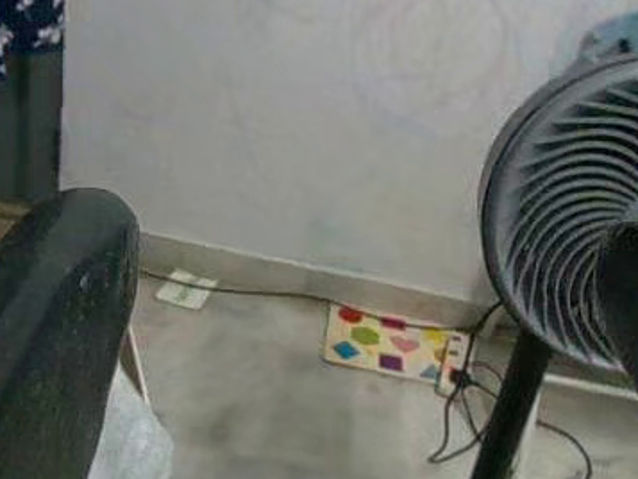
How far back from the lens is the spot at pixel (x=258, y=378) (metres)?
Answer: 1.3 m.
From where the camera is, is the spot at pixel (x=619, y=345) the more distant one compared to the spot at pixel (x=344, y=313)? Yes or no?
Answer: No.
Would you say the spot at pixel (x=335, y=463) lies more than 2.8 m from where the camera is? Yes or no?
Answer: No.
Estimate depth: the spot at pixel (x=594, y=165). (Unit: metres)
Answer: 0.6 m.
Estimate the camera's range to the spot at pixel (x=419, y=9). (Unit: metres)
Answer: 1.2 m.
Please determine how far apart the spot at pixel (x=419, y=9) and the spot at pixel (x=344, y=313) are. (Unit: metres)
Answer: 0.6 m.
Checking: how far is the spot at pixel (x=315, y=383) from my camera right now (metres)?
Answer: 1.3 m.
